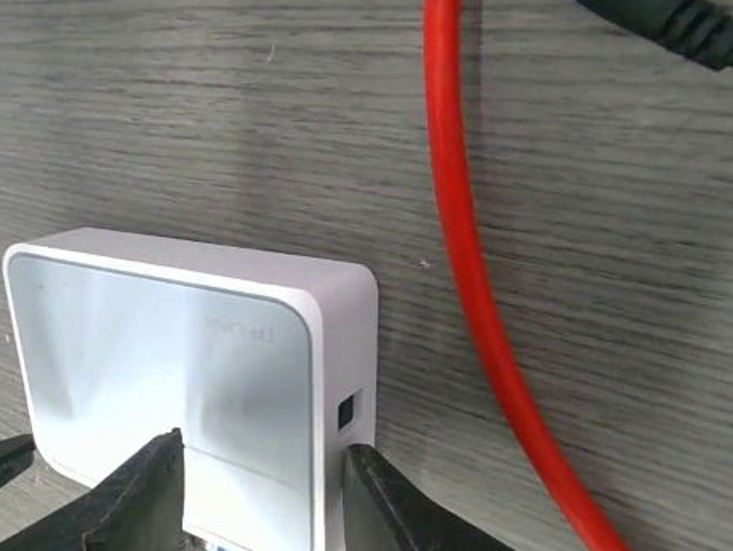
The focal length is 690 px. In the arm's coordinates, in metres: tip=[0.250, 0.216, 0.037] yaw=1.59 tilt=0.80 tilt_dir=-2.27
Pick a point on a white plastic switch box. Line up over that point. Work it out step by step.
White plastic switch box: pixel (202, 338)
Where the gripper would land: (255, 452)
Error right in the image ≈ -0.013 m
Error up in the image ≈ 0.023 m
Image right, in the arm's axes = (cos(yaw), sin(yaw)) = (cos(1.59), sin(1.59)) = (-0.019, 1.000)
Image up, in the arm's axes = (-sin(yaw), cos(yaw)) = (-1.000, -0.019)
Move = error right × image right + error up × image up = -0.013 × (-0.019, 1.000) + 0.023 × (-1.000, -0.019) = (-0.023, -0.013) m
New position = tip + move = (0.250, 0.216) + (-0.023, -0.013) = (0.227, 0.203) m
Length of the move = √((-0.023)² + (-0.013)²) = 0.026 m
Lined up already (within 0.02 m)? 0.026 ≥ 0.02, so no
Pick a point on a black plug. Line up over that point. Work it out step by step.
Black plug: pixel (696, 23)
Where the gripper would land: (255, 452)
Error right in the image ≈ 0.066 m
Error up in the image ≈ 0.081 m
Image right, in the arm's axes = (cos(yaw), sin(yaw)) = (cos(1.59), sin(1.59)) = (-0.019, 1.000)
Image up, in the arm's axes = (-sin(yaw), cos(yaw)) = (-1.000, -0.019)
Move = error right × image right + error up × image up = 0.066 × (-0.019, 1.000) + 0.081 × (-1.000, -0.019) = (-0.082, 0.064) m
New position = tip + move = (0.250, 0.216) + (-0.082, 0.064) = (0.168, 0.280) m
Length of the move = √((-0.082)² + 0.064²) = 0.104 m
Lined up already (within 0.02 m)? 0.104 ≥ 0.02, so no
